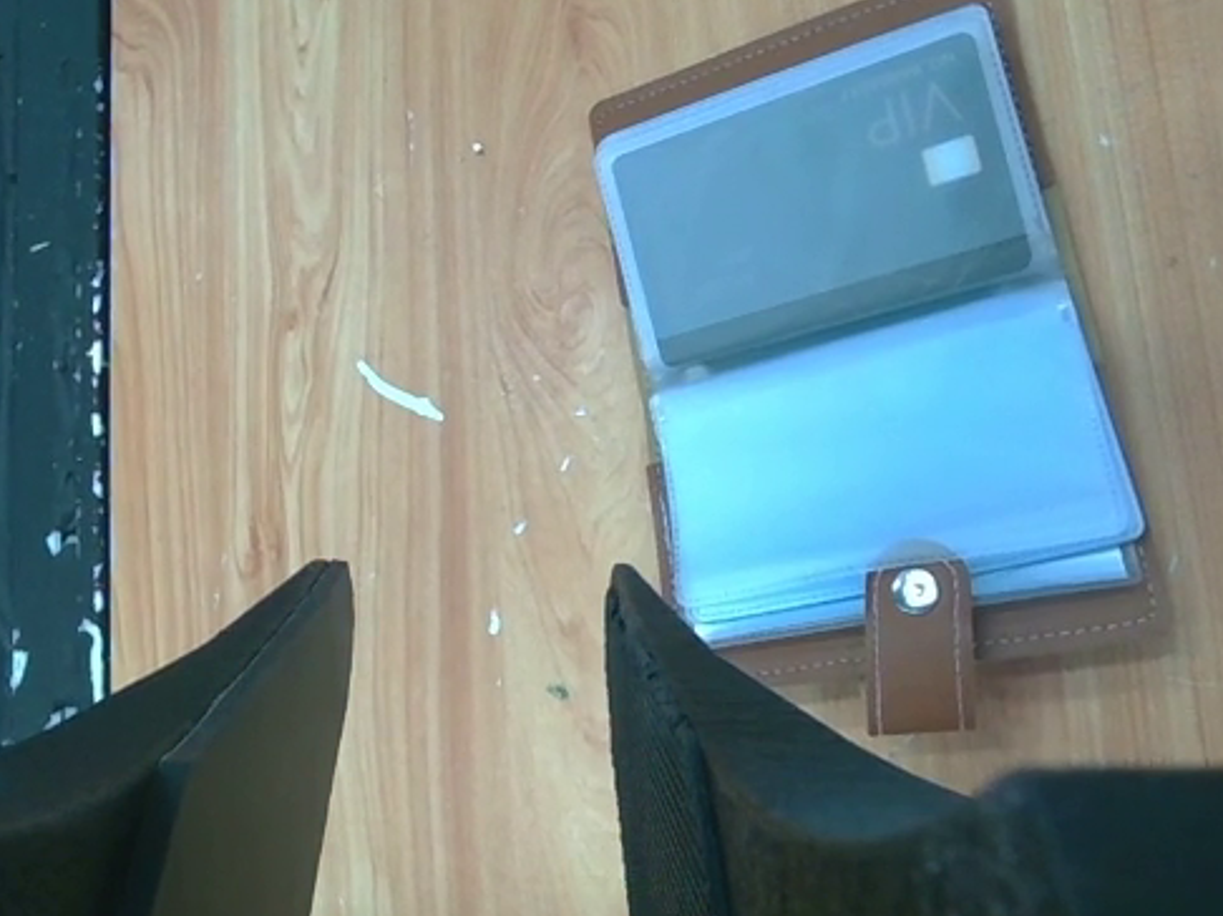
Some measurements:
Please work out how wide the dark grey card at [821, 215] is. No need to be exact. About 5 centimeters.
Length of the dark grey card at [821, 215]? No need to be exact. That's around 8 centimeters.
Tell me the distance from the camera to the dark grey card at [821, 215]. No need to be exact. 25 centimeters, roughly.
